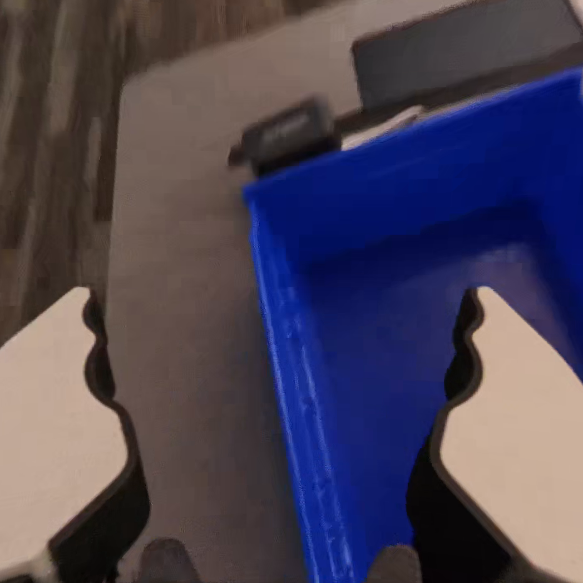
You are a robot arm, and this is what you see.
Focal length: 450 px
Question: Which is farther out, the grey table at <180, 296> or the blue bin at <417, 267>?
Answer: As for the grey table at <180, 296> and the blue bin at <417, 267>, the farther away is the grey table.

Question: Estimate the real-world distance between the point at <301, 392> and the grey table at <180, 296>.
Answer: The point at <301, 392> and the grey table at <180, 296> sit about 17.8 centimetres from each other.

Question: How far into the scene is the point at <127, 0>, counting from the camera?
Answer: The point at <127, 0> appears at a camera distance of 199.7 centimetres.

